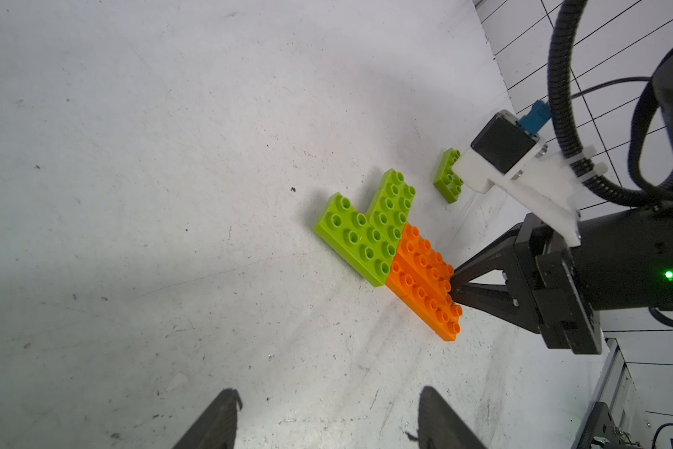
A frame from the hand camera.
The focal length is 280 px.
dist the lime-green studded plastic brick seen at x=343, y=228 to the green brick seen at x=391, y=203: 5.4 cm
the lime-green studded plastic brick seen at x=343, y=228 overall length: 6.1 cm
camera-to-green brick seen at x=391, y=203 distance: 22.4 cm
the lime-green studded plastic brick seen at x=343, y=228 z distance from camera: 19.4 cm
